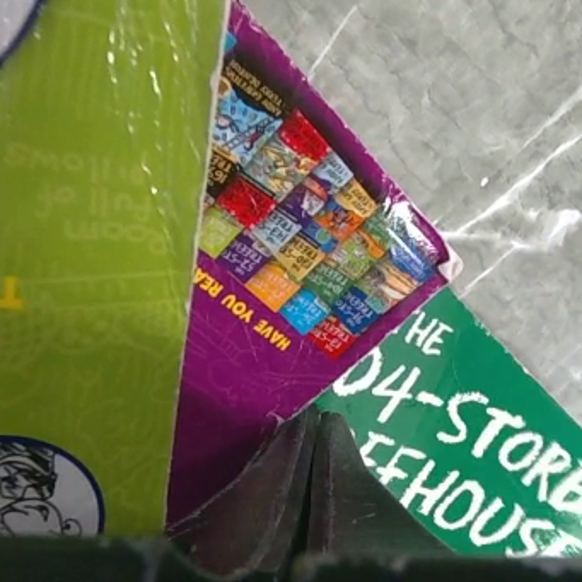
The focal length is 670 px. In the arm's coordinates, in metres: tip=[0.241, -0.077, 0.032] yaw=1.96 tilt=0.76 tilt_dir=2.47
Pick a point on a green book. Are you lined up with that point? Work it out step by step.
Green book: pixel (9, 84)
Where the gripper would land if lowered straight down: (254, 372)
Offset right in the picture ≈ -0.052 m
Offset up in the picture ≈ 0.080 m
Picture right, in the arm's axes = (cos(yaw), sin(yaw)) = (cos(1.96), sin(1.96)) = (-0.379, 0.925)
Picture up, in the arm's axes = (-sin(yaw), cos(yaw)) = (-0.925, -0.379)
Move = offset right × picture right + offset up × picture up = -0.052 × (-0.379, 0.925) + 0.080 × (-0.925, -0.379) = (-0.054, -0.078) m
Goal = tip + move = (0.241, -0.077) + (-0.054, -0.078) = (0.187, -0.155) m
Distance to move = √((-0.054)² + (-0.078)²) = 0.095 m
Lined up (within 0.02 m)? 0.095 ≥ 0.02, so no
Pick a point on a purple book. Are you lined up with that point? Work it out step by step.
Purple book: pixel (320, 255)
Where the gripper would land if lowered straight down: (254, 372)
Offset right in the picture ≈ -0.004 m
Offset up in the picture ≈ 0.044 m
Picture right, in the arm's axes = (cos(yaw), sin(yaw)) = (cos(1.96), sin(1.96)) = (-0.379, 0.925)
Picture up, in the arm's axes = (-sin(yaw), cos(yaw)) = (-0.925, -0.379)
Move = offset right × picture right + offset up × picture up = -0.004 × (-0.379, 0.925) + 0.044 × (-0.925, -0.379) = (-0.039, -0.020) m
Goal = tip + move = (0.241, -0.077) + (-0.039, -0.020) = (0.202, -0.097) m
Distance to move = √((-0.039)² + (-0.020)²) = 0.044 m
Lined up (within 0.02 m)? 0.044 ≥ 0.02, so no
